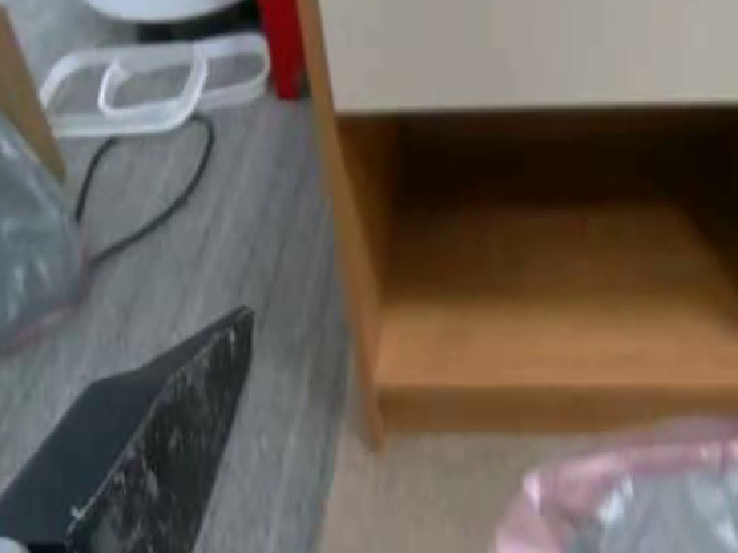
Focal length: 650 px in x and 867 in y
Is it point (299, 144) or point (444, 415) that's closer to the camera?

point (444, 415)

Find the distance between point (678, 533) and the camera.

approx. 0.22 m

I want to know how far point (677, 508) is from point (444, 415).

approx. 0.38 m

